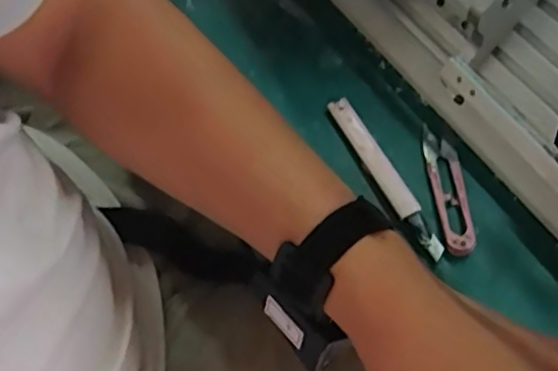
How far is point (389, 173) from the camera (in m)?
0.42
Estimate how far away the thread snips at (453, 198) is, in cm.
42.2
